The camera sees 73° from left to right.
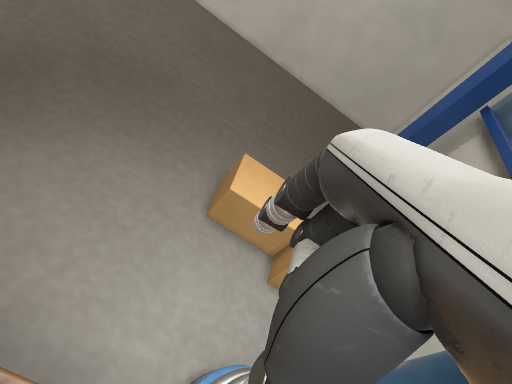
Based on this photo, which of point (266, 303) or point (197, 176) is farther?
point (197, 176)

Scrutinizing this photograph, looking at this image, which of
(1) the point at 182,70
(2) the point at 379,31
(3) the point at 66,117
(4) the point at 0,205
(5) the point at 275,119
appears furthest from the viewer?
(2) the point at 379,31

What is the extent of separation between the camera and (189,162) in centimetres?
202.5

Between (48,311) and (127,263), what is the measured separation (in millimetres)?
337

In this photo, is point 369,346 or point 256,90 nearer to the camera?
point 369,346

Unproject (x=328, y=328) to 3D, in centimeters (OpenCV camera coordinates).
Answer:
(2.1, 4.0, 10.1)

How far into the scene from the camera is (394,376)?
2.813 ft

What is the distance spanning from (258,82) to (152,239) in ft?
6.07

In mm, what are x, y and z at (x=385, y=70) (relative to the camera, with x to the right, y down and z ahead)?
(1186, -1112, 3191)

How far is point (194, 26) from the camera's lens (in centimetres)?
291.0

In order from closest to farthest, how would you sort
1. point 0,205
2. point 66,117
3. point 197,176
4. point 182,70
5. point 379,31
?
point 0,205
point 66,117
point 197,176
point 182,70
point 379,31

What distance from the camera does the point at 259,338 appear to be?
1646 millimetres

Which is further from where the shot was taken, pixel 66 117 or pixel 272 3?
pixel 272 3

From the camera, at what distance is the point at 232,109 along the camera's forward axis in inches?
100.42

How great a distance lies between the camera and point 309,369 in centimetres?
10.7

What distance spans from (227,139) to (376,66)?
1.74m

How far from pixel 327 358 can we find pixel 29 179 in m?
1.68

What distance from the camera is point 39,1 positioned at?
2.08 m

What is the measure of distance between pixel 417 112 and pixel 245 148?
1.98 metres

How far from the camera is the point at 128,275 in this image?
1.47 meters

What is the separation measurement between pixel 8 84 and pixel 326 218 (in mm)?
1973

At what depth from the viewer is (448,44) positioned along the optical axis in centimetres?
293.5

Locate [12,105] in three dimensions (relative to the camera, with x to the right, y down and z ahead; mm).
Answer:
(-1128, -401, 1614)
